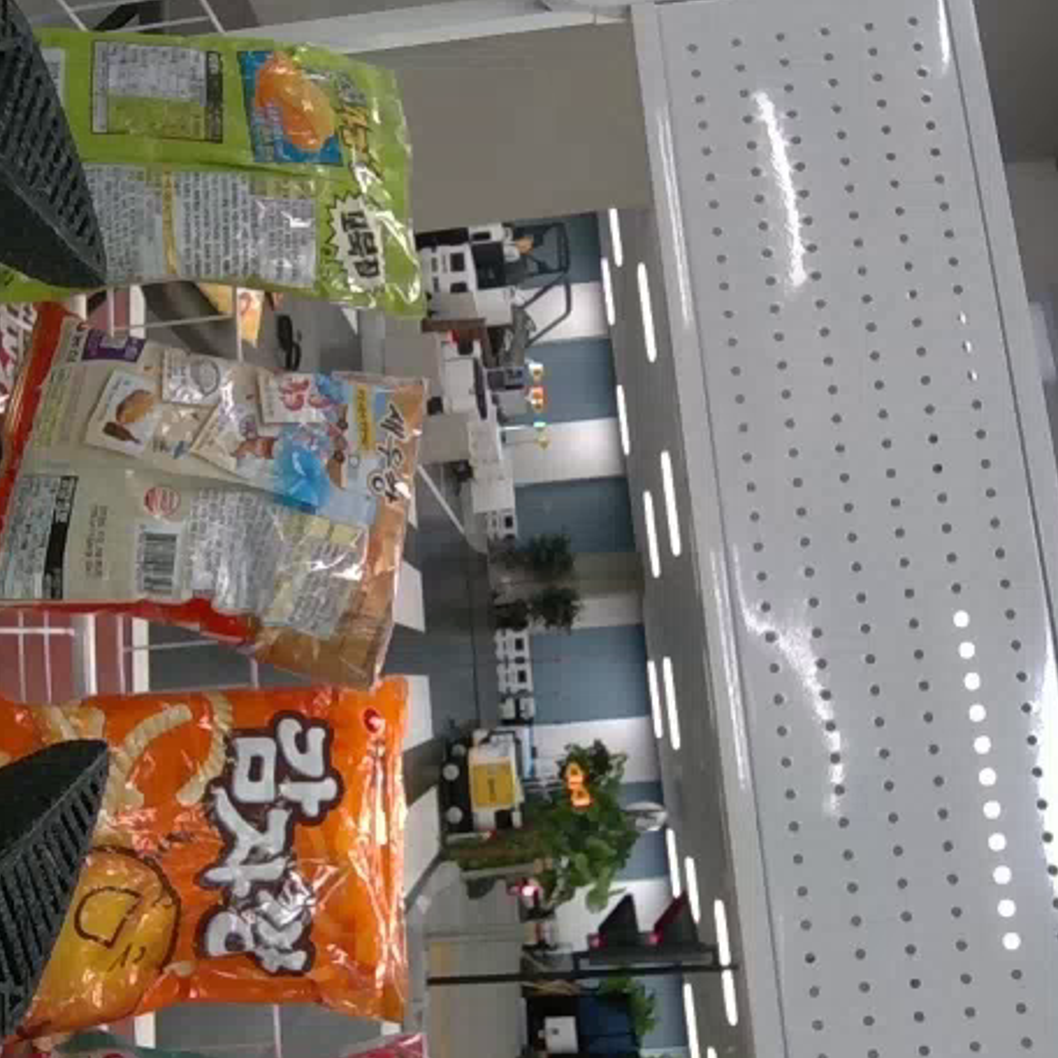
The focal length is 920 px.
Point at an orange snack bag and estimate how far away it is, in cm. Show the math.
Position in the image: (240, 880)
Edges: (169, 694), (169, 1003)
Apparent size = 1003 - 694 = 309 px
Physical size ≈ 13.7 cm
Depth = focal length × physical size / apparent size = 920 × 13.7 / 309 = 40.8 cm
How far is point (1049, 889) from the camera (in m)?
0.452
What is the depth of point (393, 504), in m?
0.463
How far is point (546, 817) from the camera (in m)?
7.048
